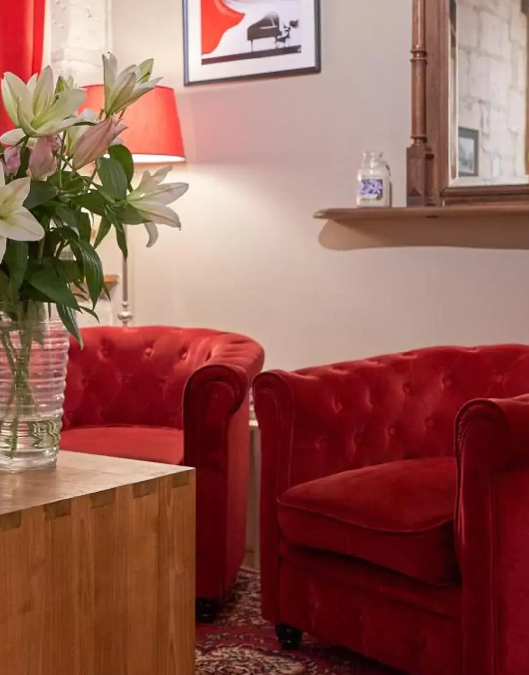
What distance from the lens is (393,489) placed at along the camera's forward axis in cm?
299

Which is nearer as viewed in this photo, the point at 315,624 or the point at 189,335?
the point at 315,624

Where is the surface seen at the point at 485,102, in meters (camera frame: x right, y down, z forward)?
(0.73, -0.79, 3.95)

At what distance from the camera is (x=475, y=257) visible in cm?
408

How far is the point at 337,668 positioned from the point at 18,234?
161 centimetres

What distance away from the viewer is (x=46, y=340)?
2365mm

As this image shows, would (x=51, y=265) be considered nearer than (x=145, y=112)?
Yes

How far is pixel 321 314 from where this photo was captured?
4.44 meters

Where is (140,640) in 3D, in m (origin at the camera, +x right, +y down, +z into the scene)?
(-0.26, 0.63, 2.47)

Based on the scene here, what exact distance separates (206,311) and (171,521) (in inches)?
89.1

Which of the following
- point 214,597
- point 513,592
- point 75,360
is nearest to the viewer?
point 513,592

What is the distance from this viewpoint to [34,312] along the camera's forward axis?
234 centimetres

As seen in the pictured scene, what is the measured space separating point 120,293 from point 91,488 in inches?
106

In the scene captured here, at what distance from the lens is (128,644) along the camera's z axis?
2433mm

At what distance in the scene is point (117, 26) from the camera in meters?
4.98

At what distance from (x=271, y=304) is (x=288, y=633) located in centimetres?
162

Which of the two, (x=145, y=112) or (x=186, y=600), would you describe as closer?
(x=186, y=600)

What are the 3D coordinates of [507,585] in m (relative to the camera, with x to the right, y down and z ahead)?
(0.54, 0.55, 2.69)

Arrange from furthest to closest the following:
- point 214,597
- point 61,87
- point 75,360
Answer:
point 75,360
point 214,597
point 61,87

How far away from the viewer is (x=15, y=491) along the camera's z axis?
7.51 feet

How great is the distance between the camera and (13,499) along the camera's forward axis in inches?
87.1

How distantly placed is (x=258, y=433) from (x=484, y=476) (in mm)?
1641

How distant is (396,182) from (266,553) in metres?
1.59
